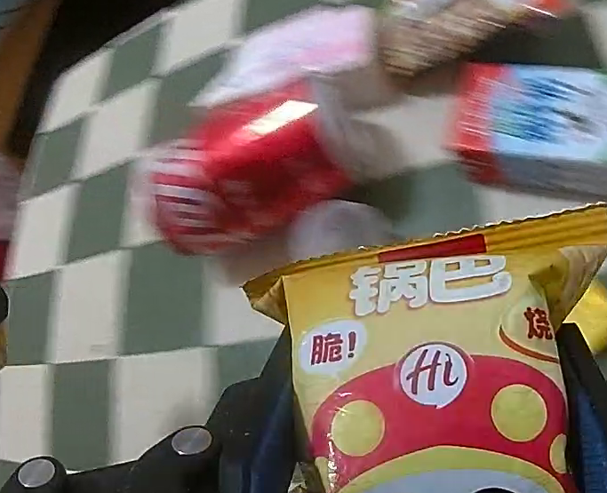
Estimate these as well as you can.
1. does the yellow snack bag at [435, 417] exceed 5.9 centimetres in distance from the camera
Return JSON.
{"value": true}
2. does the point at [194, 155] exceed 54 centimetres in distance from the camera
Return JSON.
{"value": false}
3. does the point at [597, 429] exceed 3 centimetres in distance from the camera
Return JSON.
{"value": true}
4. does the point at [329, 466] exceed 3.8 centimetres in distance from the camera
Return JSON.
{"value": true}
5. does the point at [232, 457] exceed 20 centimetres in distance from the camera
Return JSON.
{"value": false}
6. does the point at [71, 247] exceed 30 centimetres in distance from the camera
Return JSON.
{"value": true}
